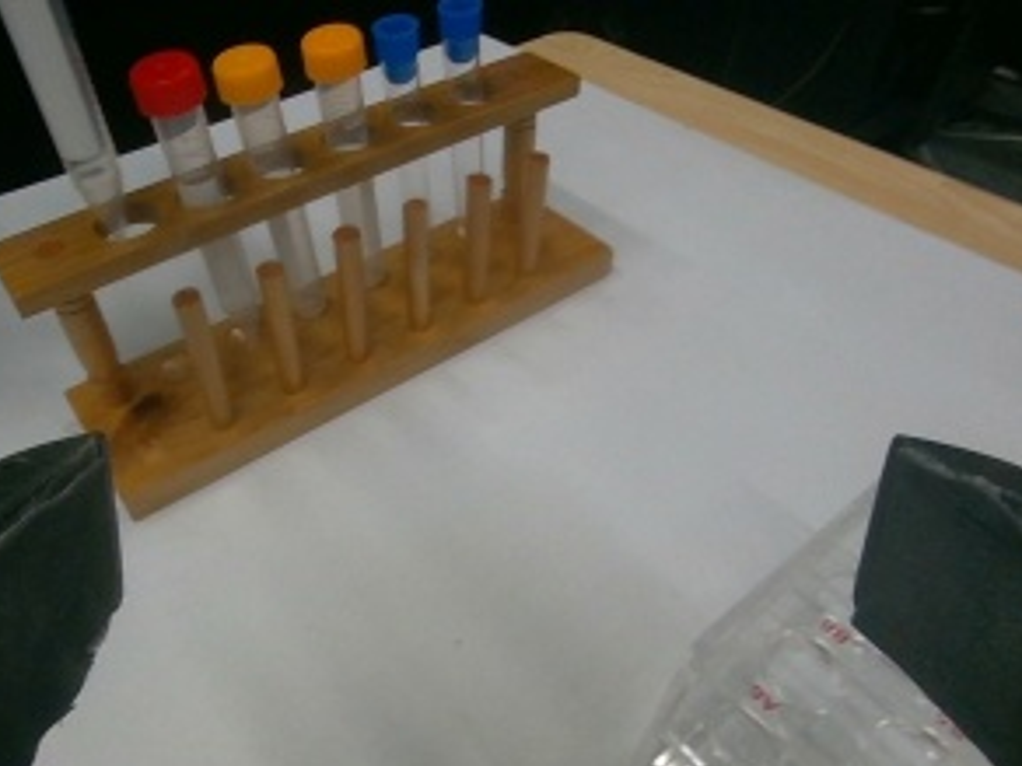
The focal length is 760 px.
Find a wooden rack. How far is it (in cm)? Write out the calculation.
Location: (194, 407)
Edges: (87, 371), (535, 138)
Span in pixels = √((535 − 87)² + (371 − 138)²) = 505 px
Real span ≈ 21.3 cm
Depth = focal length × real span ÷ span in pixels = 760 × 21.3 ÷ 505 = 32.1 cm
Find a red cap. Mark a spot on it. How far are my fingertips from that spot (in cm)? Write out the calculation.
Where the fingertips would meet: at (468, 463), depth ≈ 11.2 cm
Red cap: at (169, 89), depth ≈ 22.6 cm
Ahead = object depth − fingertip depth = 22.6 − 11.2 = 11.4 cm
Right of the fingertips ≈ -8.0 cm
Down from the fingertips ≈ -10.5 cm
Total distance = √(ahead² + right² + down²) = √(11.4² + (-8.0)² + (-10.5)²) = 17.4 cm
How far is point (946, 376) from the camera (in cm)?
30.7
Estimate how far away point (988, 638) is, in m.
0.070
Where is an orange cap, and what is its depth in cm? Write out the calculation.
Location: (246, 68)
Edges: (215, 73), (278, 73)
Span in pixels = 278 − 215 = 63 px
Real span ≈ 2.0 cm
Depth = focal length × real span ÷ span in pixels = 760 × 2.0 ÷ 63 = 24.1 cm
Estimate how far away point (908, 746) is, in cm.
14.5
